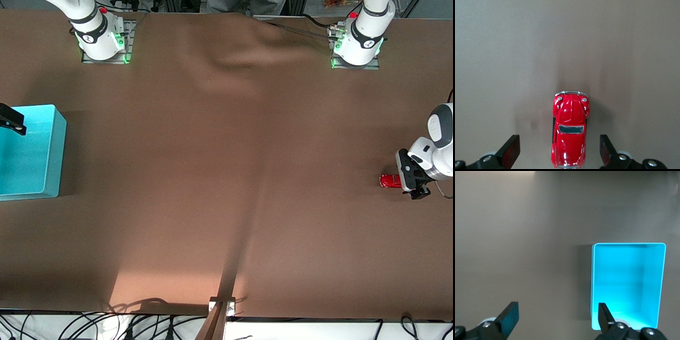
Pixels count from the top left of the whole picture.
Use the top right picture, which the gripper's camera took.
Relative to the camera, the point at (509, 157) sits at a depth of thirteen centimetres.
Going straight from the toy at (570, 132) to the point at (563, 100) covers four centimetres.
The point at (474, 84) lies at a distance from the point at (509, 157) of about eleven centimetres.
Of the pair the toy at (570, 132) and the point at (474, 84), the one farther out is the point at (474, 84).
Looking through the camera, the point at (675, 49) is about eighteen centimetres away.
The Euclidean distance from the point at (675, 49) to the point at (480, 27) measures twenty-six centimetres.
